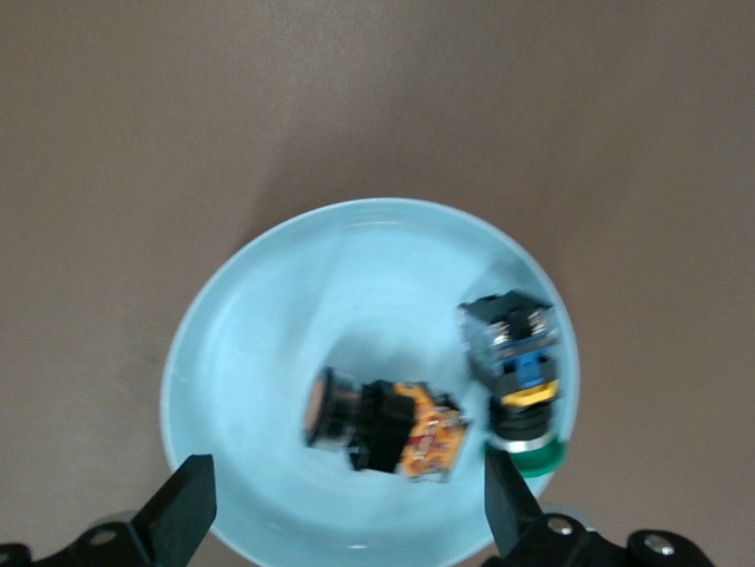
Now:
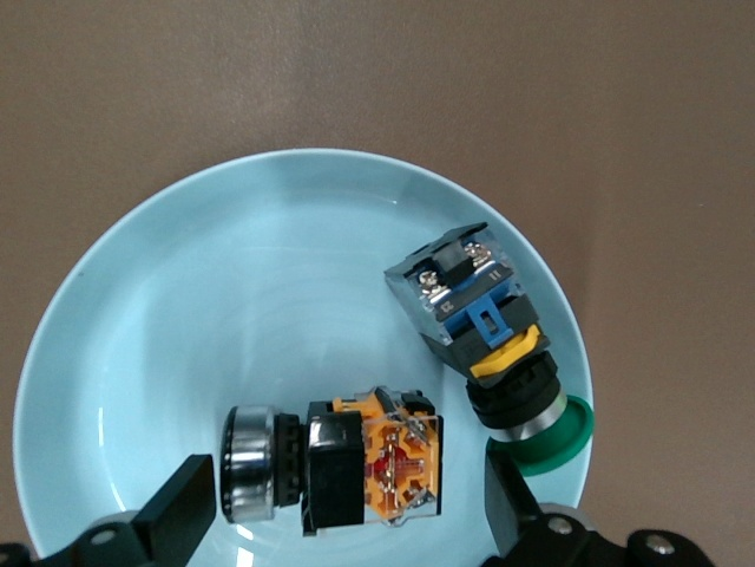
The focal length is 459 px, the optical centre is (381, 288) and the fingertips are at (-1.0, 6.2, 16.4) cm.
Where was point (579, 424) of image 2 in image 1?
[553, 454]
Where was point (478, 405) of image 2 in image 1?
[493, 419]
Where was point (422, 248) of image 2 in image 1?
[493, 297]
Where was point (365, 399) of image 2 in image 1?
[416, 389]
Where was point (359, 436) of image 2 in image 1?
[411, 416]
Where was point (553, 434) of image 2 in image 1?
[535, 455]
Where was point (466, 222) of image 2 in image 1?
[530, 288]
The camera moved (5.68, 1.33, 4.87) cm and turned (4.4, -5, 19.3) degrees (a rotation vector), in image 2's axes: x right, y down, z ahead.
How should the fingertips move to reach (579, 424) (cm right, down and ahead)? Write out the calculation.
Match in image 1: (553, 454)
Lens distortion: small
Corrected for the turn = (553, 454) rotated by (-4.4, 5, -19.3) degrees = (661, 424)
Shift in x = 661 - 579 = 82 px
Pixels from centre = 661 - 381 = 280 px
Depth = (focal length * move right - pixels from centre * move ahead) / shift = (459 * 5.68 - 280 * 4.87) / 82 = (2607.12 - 1363.6) / 82 = 1243.52 / 82 = 15.2 cm
Right of the camera = (x - centre x) * depth / focal length = (579 - 381) * 15.2 / 459 = 6.6 cm
Down from the camera = (y - centre y) * depth / focal length = (424 - 288) * 15.2 / 459 = 4.5 cm
From the fingertips = (right, down, depth) - fingertips = (6.6, 4.5, 15.2) - (-1.0, 6.2, 16.4) = (7.6, -1.7, -1.2) cm
Between the fingers? no
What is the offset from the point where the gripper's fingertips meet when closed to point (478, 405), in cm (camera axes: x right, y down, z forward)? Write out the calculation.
Match in image 1: (493, 419)
Lens distortion: small
Corrected for the turn = (493, 419) rotated by (-4.4, 5, -19.3) degrees = (584, 408)
Shift in x = 584 - 478 = 106 px
Pixels from centre = 584 - 381 = 203 px
Depth = (focal length * move right - pixels from centre * move ahead) / shift = (459 * 5.68 - 203 * 4.87) / 106 = (2607.12 - 988.61) / 106 = 1618.51 / 106 = 15.3 cm
Right of the camera = (x - centre x) * depth / focal length = (478 - 381) * 15.3 / 459 = 3.2 cm
Down from the camera = (y - centre y) * depth / focal length = (405 - 288) * 15.3 / 459 = 3.9 cm
From the fingertips = (right, down, depth) - fingertips = (3.2, 3.9, 15.3) - (-1.0, 6.2, 16.4) = (4.2, -2.3, -1.1) cm
Between the fingers? no
